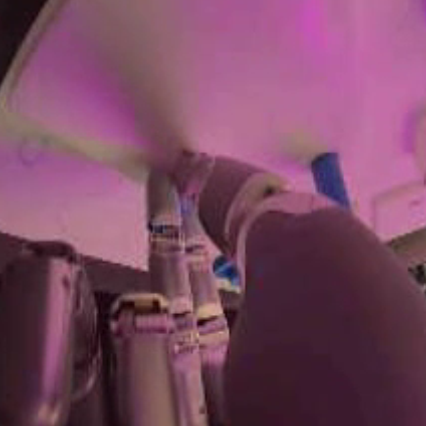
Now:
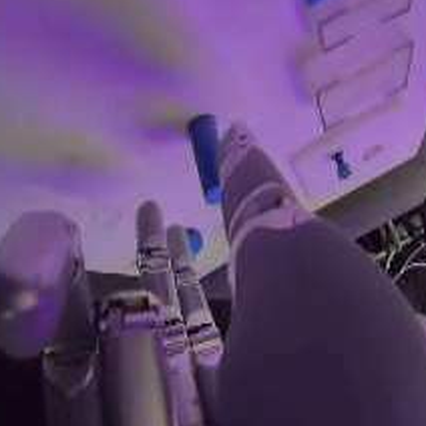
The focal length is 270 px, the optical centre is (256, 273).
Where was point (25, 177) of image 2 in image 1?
[121, 170]
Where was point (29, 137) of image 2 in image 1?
[141, 129]
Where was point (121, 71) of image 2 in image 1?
[266, 87]
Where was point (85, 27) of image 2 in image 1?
[248, 30]
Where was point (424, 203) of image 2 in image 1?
out of view
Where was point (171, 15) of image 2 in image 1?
[335, 47]
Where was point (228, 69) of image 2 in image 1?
[361, 111]
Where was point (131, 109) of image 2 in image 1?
[260, 127]
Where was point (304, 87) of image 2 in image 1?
[413, 140]
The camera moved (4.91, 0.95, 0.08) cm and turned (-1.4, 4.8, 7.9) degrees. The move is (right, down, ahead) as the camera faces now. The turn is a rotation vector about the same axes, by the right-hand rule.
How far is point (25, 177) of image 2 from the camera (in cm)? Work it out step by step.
Same point in image 1: (121, 170)
Lens distortion: too large to triangulate
Estimated depth ≈ 12.2 cm
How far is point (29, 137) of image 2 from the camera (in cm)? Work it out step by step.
Same point in image 1: (141, 129)
Lens distortion: too large to triangulate
Estimated depth ≈ 10.3 cm
